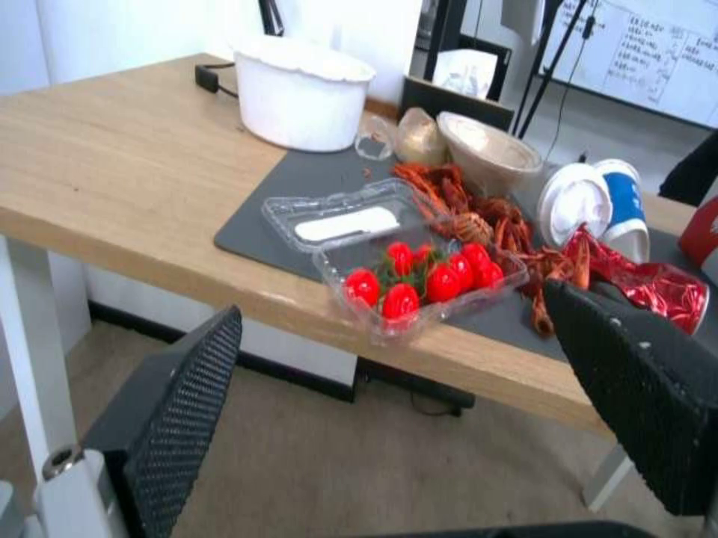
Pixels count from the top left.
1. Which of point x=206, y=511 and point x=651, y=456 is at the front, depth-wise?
Point x=651, y=456.
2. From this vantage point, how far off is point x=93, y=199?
Roughly 32.8 cm.
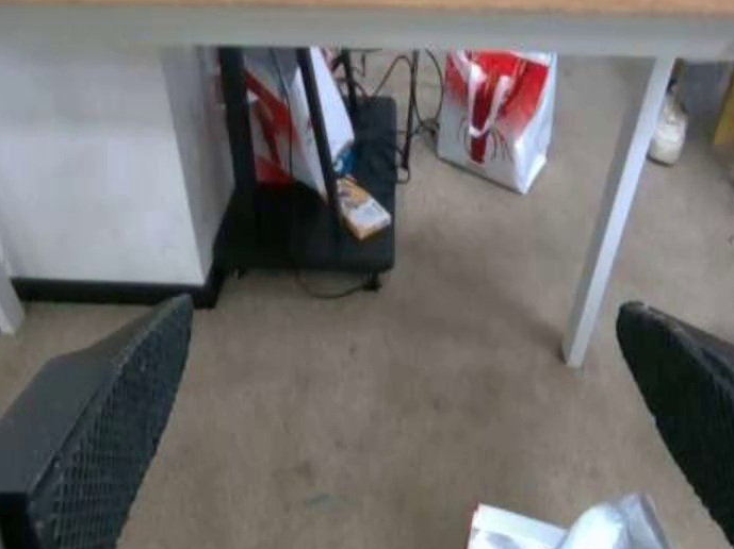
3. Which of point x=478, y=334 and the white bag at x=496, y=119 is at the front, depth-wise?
Point x=478, y=334.
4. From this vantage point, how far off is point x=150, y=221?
Roughly 107.8 cm.
